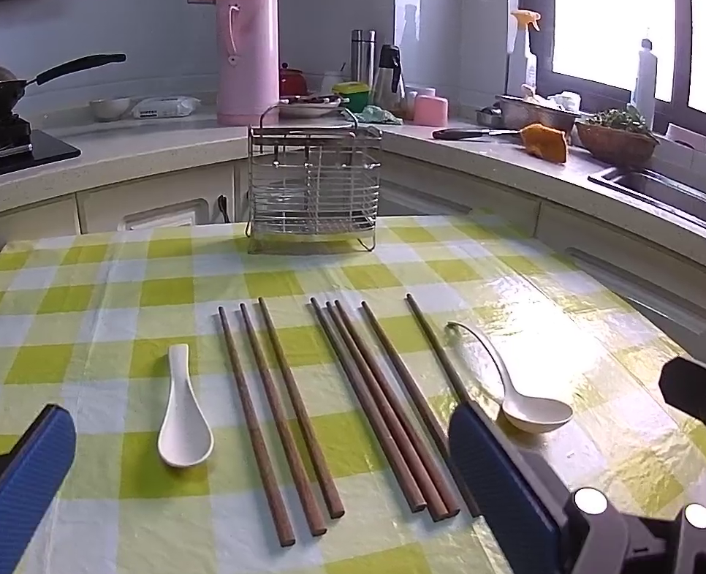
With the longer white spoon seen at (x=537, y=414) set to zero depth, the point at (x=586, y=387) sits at five centimetres.
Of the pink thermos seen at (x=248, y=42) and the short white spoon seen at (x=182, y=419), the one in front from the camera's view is the short white spoon.
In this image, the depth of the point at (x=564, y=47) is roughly one hundred twenty centimetres.
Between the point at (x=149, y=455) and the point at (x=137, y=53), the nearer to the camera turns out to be the point at (x=149, y=455).
